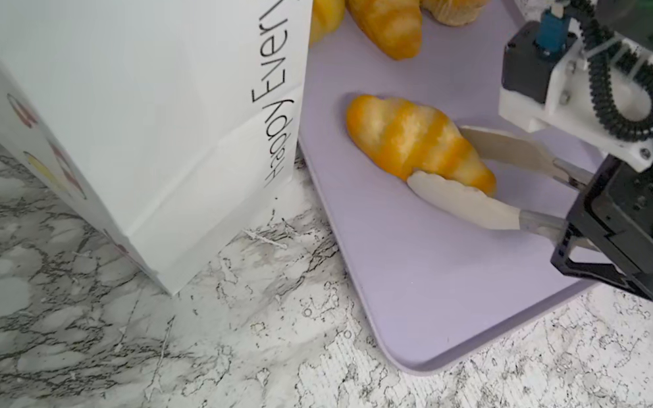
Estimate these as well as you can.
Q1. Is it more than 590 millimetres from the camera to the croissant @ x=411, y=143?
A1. No

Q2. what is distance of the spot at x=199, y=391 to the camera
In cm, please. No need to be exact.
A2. 28 centimetres

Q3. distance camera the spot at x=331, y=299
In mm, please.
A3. 312 millimetres

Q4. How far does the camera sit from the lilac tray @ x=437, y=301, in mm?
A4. 318 millimetres

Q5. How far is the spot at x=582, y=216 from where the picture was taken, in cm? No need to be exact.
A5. 21 centimetres

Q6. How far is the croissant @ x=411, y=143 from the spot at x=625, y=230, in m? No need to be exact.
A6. 0.17 metres

